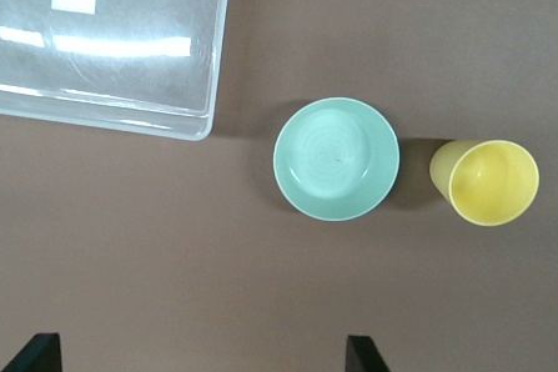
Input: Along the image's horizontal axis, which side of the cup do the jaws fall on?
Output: left
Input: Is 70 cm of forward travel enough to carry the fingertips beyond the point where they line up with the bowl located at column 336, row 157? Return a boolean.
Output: True
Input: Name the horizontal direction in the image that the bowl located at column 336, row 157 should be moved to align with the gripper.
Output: left
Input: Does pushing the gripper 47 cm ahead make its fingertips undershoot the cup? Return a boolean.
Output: False
